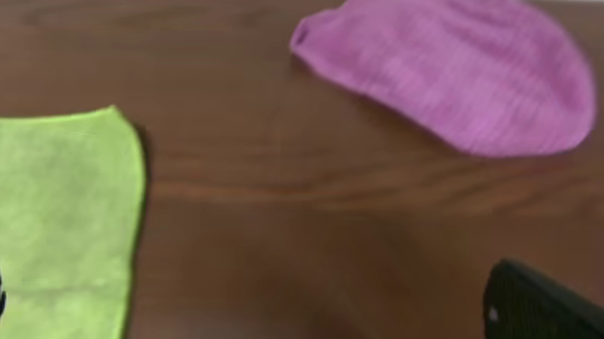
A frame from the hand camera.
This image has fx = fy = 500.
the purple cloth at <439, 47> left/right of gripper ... Right.
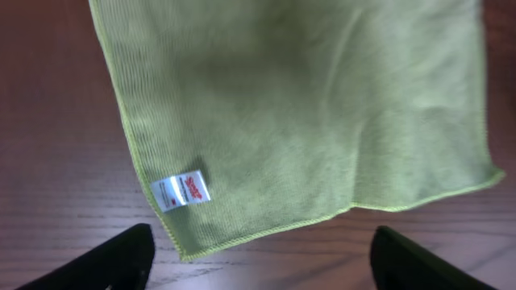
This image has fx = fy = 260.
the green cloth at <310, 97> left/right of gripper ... Right.
